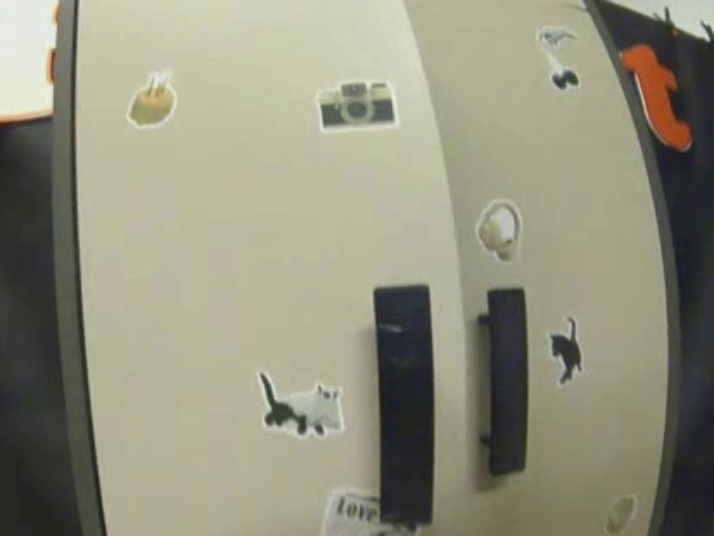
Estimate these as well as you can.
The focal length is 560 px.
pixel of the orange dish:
Not found.
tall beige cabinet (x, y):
[242, 241]
